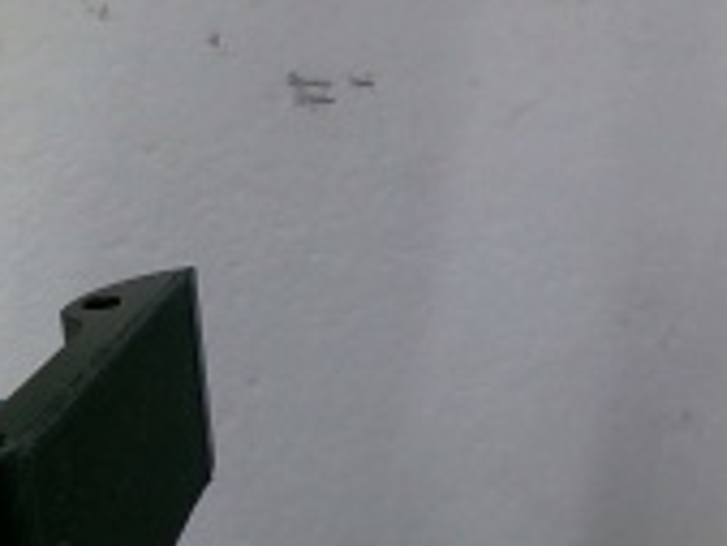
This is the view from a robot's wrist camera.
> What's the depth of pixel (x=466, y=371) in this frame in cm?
16.7
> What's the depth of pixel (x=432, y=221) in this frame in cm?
17.1
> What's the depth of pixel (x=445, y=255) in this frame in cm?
17.0
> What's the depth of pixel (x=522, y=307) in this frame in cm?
16.7
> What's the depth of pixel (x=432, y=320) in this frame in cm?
16.9
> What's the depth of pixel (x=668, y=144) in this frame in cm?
16.6
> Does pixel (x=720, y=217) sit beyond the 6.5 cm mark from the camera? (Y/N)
Y
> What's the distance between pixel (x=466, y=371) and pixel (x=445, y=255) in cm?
2.1
